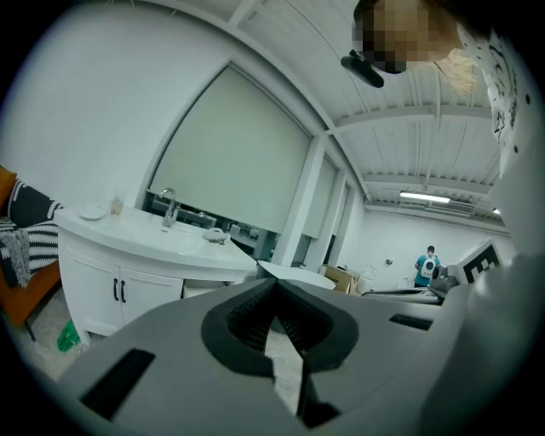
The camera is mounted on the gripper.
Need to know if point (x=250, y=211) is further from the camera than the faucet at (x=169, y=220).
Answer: Yes.
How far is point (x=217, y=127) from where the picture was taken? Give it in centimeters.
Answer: 102.4 cm.
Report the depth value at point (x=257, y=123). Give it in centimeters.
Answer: 127.0 cm.
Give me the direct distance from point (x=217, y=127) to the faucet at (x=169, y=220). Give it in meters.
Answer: 0.944 m.
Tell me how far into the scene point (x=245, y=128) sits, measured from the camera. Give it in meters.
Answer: 1.197 m.
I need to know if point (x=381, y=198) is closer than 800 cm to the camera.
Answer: Yes.
